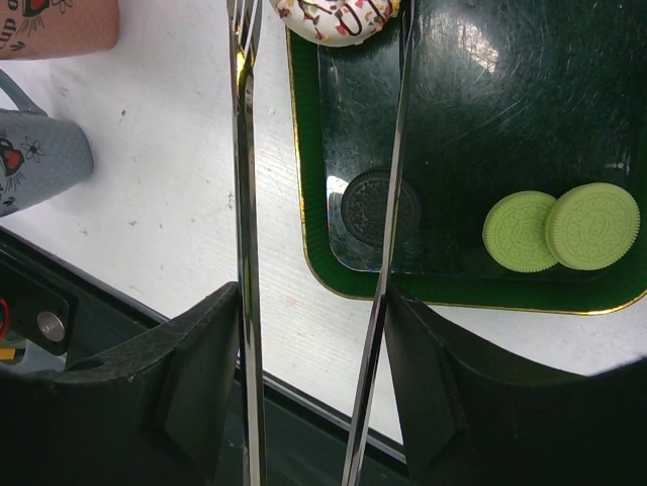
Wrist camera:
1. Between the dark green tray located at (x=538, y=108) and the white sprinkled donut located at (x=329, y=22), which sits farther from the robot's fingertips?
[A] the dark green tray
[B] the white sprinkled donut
[A]
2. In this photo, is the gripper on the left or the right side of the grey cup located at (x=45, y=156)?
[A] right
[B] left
[A]
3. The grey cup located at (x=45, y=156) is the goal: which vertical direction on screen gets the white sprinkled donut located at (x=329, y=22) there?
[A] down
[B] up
[A]
